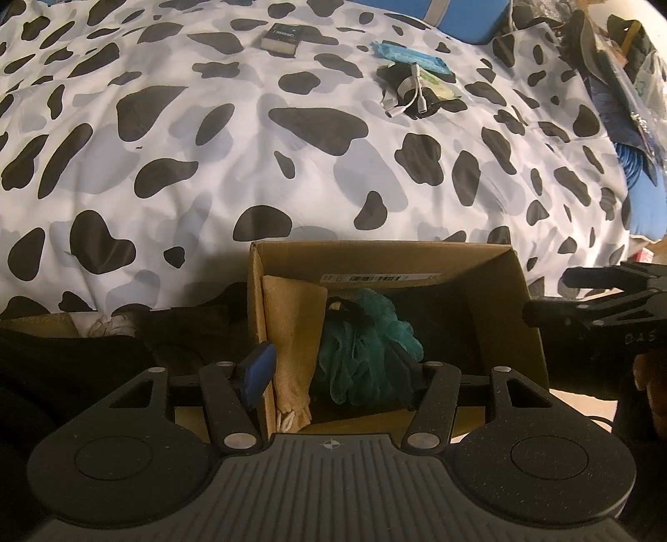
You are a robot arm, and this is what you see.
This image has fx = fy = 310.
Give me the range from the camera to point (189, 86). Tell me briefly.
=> Maybe 26.8 cm.
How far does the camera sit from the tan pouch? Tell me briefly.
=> Close to 22.9 cm.
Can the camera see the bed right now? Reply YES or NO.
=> YES.
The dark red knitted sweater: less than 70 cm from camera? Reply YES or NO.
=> I don't see any dark red knitted sweater in this image.
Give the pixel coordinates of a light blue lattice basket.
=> I can't spot any light blue lattice basket.
